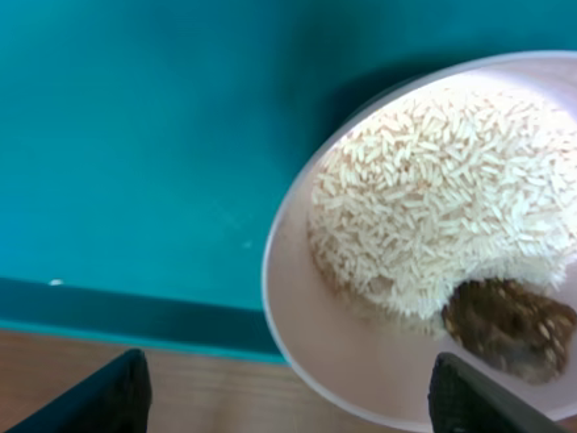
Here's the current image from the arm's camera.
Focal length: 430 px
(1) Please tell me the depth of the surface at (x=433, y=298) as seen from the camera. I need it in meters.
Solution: ~0.152 m.
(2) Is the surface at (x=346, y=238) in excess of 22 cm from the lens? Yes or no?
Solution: No.
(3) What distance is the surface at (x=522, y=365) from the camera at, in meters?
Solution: ~0.137 m.
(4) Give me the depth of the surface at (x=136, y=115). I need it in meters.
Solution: ~0.148 m.
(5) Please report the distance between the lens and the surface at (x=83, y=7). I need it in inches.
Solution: ~5.2 in.
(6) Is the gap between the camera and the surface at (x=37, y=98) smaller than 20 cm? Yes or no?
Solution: Yes.
